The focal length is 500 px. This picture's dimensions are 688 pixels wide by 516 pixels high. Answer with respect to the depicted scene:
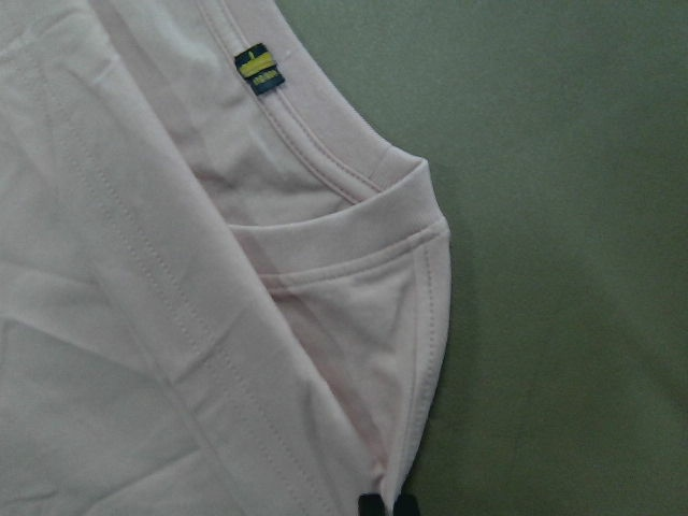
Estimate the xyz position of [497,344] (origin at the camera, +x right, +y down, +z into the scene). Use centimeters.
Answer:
(4.7, 2.8, 15.5)

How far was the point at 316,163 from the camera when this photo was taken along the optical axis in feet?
0.54

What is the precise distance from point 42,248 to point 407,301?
0.413 feet

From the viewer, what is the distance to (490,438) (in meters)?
0.15

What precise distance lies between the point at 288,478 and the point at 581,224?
0.12m

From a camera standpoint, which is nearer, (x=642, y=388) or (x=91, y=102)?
(x=642, y=388)

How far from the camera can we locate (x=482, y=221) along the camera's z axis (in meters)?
0.16

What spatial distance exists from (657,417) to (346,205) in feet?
0.37

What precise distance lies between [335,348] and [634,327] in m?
0.09

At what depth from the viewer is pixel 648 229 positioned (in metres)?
0.15

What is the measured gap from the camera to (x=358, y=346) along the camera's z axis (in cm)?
15.8

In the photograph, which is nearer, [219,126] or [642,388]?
[642,388]

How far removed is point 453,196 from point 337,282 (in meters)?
0.05

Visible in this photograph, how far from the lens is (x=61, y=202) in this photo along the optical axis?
170 mm

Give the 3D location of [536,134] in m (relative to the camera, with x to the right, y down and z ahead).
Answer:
(0.061, -0.039, 0.159)

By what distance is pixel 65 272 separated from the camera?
16.9 cm

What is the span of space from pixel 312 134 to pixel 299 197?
2.1 centimetres

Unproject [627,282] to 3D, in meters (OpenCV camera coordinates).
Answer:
(0.086, 0.008, 0.152)

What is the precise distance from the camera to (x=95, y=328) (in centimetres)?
16.7

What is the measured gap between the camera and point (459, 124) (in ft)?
0.53
